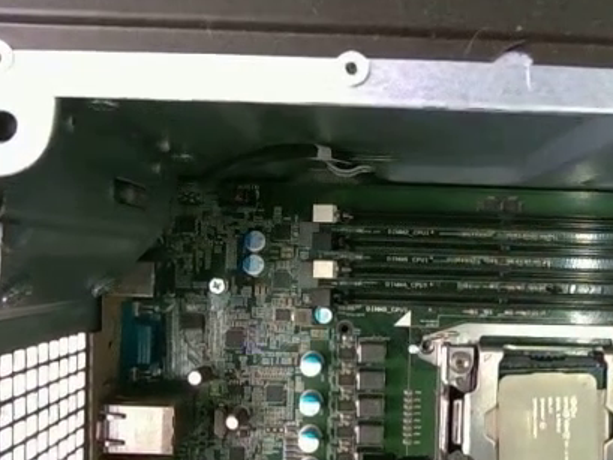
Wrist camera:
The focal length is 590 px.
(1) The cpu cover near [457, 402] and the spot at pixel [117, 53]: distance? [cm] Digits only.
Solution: 18.1
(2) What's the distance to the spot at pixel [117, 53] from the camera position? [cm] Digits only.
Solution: 8.6
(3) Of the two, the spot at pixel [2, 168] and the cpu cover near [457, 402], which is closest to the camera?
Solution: spot at pixel [2, 168]
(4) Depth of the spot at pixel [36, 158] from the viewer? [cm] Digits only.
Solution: 8.8
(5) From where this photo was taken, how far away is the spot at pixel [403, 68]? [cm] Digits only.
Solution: 8.3
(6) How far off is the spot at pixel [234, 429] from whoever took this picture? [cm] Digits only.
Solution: 21.9
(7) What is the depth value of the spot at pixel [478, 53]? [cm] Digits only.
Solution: 8.3
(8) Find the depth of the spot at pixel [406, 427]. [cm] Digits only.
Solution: 22.5
